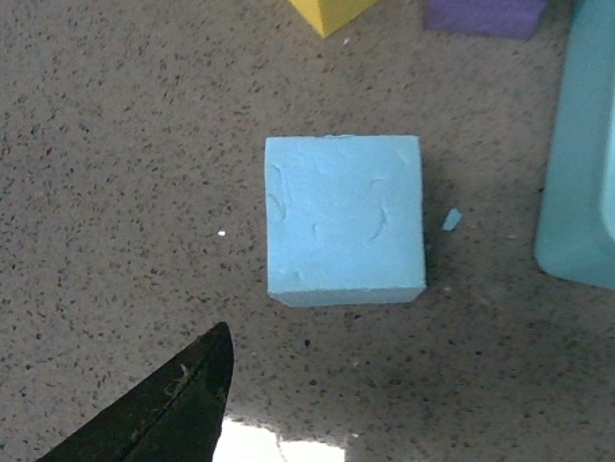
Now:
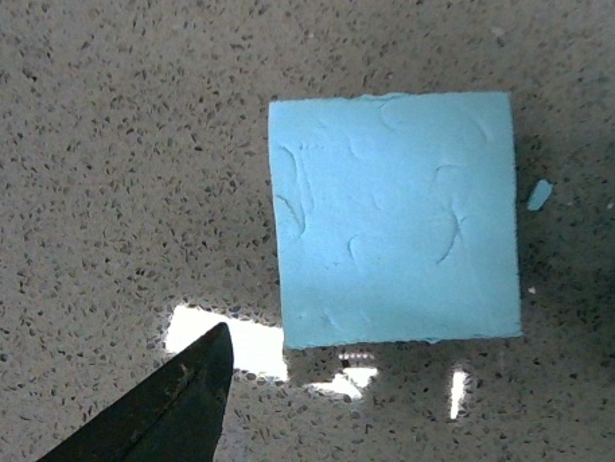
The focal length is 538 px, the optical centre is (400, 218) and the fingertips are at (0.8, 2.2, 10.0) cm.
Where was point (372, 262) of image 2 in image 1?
[328, 238]
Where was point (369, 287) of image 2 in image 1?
[326, 254]
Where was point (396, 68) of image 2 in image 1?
[351, 130]
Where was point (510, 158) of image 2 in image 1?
[419, 175]
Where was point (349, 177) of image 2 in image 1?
[315, 185]
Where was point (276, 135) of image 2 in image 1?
[269, 158]
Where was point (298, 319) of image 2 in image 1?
[278, 274]
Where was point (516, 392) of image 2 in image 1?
[435, 365]
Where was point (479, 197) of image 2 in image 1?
[399, 199]
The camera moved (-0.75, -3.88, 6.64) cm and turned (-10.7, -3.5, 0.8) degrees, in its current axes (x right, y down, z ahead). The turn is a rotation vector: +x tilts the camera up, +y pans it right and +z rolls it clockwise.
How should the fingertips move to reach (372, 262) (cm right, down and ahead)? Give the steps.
Match in image 1: (328, 238)
Lens distortion: small
Corrected for the turn = (328, 238) rotated by (10.7, 3.5, -0.8) degrees = (360, 138)
Parallax in y = 138 - 262 = -124 px
Pixels from centre = 138 - 218 = -80 px
Depth = (focal length * move down - pixels from centre * move ahead) / parallax = (538 * (-3.88) - (-80) * 6.64) / (-124) = (-2087.44 - (-531.2)) / (-124) = -1556.24 / (-124) = 12.6 cm
Right of the camera = (x - centre x) * depth / focal length = (372 - 400) * 12.6 / 538 = -0.7 cm
Down from the camera = (y - centre y) * depth / focal length = (262 - 218) * 12.6 / 538 = 1.0 cm
From the fingertips = (right, down, depth) - fingertips = (-0.7, 1.0, 12.6) - (0.8, 2.2, 10.0) = (-1.5, -1.2, 2.6) cm
Would closing now pinch that exact spot? no
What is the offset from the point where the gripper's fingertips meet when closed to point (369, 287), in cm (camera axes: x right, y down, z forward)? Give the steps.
Match in image 1: (326, 254)
Lens distortion: small
Corrected for the turn = (326, 254) rotated by (10.7, 3.5, -0.8) degrees = (359, 154)
Parallax in y = 154 - 287 = -133 px
Pixels from centre = 154 - 218 = -64 px
Depth = (focal length * move down - pixels from centre * move ahead) / parallax = (538 * (-3.88) - (-64) * 6.64) / (-133) = (-2087.44 - (-424.96)) / (-133) = -1662.48 / (-133) = 12.5 cm
Right of the camera = (x - centre x) * depth / focal length = (369 - 400) * 12.5 / 538 = -0.7 cm
Down from the camera = (y - centre y) * depth / focal length = (287 - 218) * 12.5 / 538 = 1.6 cm
From the fingertips = (right, down, depth) - fingertips = (-0.7, 1.6, 12.5) - (0.8, 2.2, 10.0) = (-1.5, -0.6, 2.5) cm
Would closing now pinch that exact spot? no
